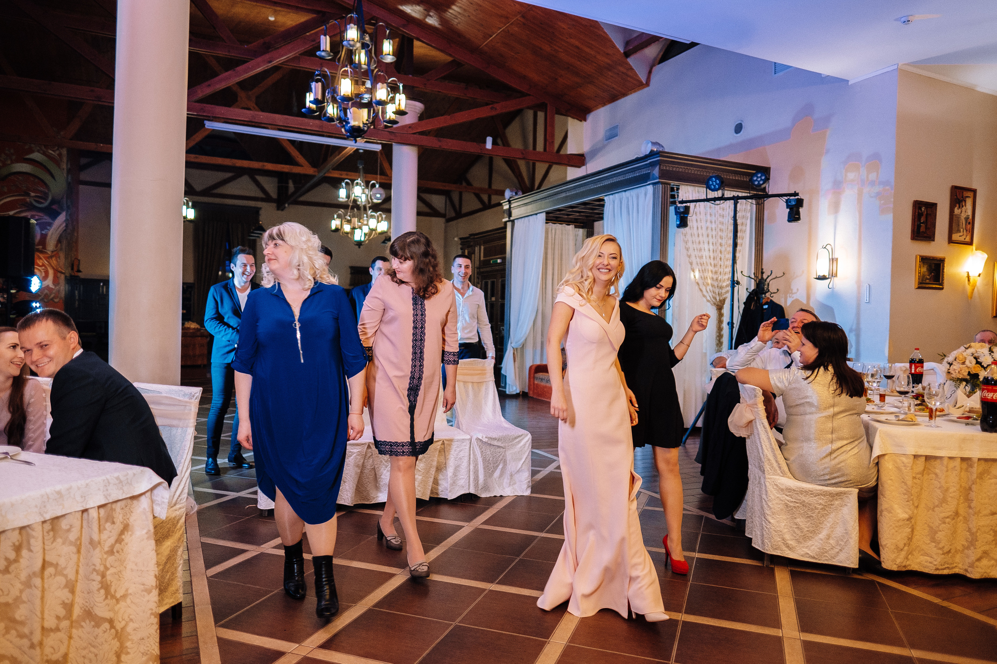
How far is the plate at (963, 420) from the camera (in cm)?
374.0
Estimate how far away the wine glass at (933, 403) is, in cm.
352.5
